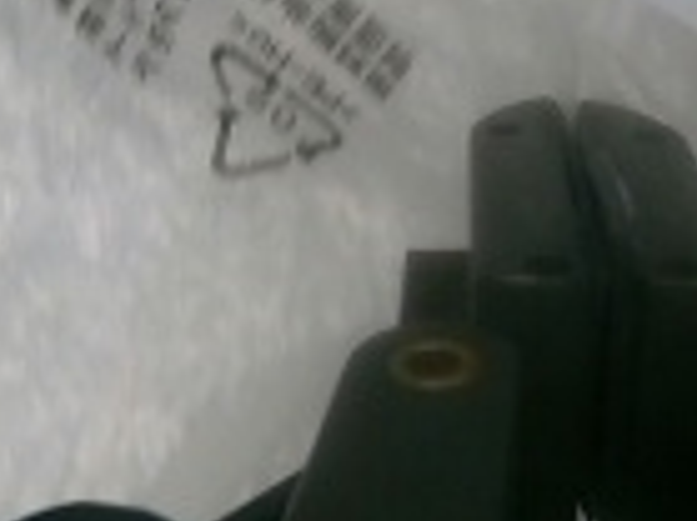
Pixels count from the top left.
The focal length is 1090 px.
Query: I want to know how far point x=423, y=458 is from the camera.
Options: 25.7 centimetres | 6.6 centimetres | 3.3 centimetres | 13.0 centimetres
Result: 6.6 centimetres
Query: How far is point x=689, y=478 from where the picture was taken?
Options: 7.9 centimetres | 14.6 centimetres
Result: 7.9 centimetres
Query: Is it more than 30 centimetres from the camera to point x=574, y=152?
Options: Yes | No
Result: No
Query: Give an estimate of the distance between point x=689, y=478 and point x=423, y=458. [centimeters]
Result: 2.5 centimetres
Query: Compare the depth of point x=107, y=448 and point x=478, y=438. Which is farther?
Options: point x=478, y=438 | point x=107, y=448
Result: point x=107, y=448
Query: Any idea how far point x=574, y=152 is from point x=107, y=448?
Options: 5.6 centimetres | 8.4 centimetres | 3.7 centimetres
Result: 5.6 centimetres
Query: How far back from the lens is point x=142, y=32?
Options: 12.8 centimetres | 25.0 centimetres
Result: 12.8 centimetres
Query: How far is point x=333, y=338 from me, looking through this camera?
Options: 6.2 centimetres | 12.2 centimetres
Result: 12.2 centimetres
